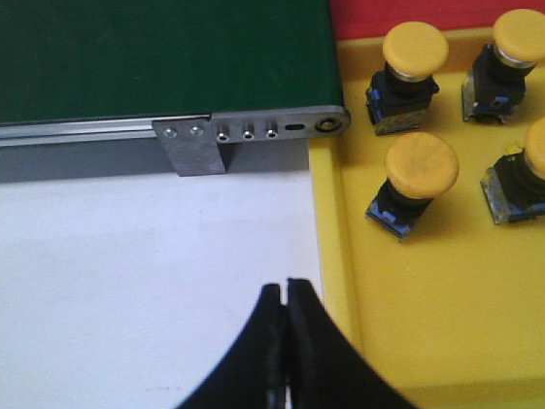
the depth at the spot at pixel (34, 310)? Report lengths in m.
0.306m
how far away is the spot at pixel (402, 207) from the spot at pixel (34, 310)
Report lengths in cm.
23.4cm
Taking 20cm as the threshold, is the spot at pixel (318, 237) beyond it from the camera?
Yes
